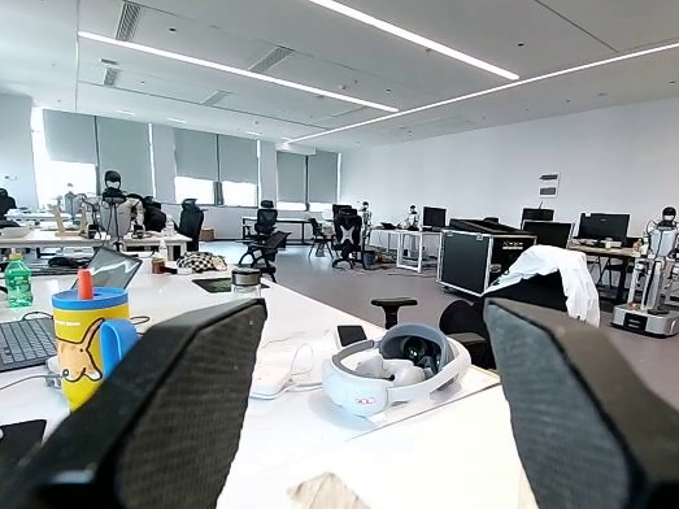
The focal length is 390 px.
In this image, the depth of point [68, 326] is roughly 52 cm.
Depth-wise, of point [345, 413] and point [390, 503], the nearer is point [390, 503].
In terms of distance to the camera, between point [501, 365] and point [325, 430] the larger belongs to point [325, 430].
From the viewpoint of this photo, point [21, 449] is 54 cm away.
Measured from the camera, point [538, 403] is 7 cm away.
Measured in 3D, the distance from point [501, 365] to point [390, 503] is 43 cm.
